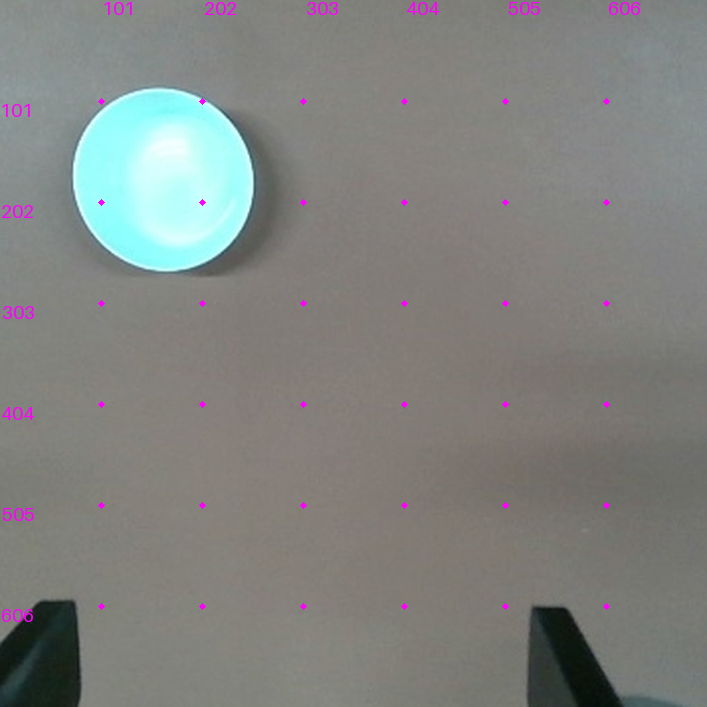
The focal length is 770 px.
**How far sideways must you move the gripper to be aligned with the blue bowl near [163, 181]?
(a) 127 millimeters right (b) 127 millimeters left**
(b)

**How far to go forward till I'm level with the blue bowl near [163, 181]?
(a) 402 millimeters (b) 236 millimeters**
(a)

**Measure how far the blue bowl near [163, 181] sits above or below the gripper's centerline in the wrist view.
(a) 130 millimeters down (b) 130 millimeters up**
(b)

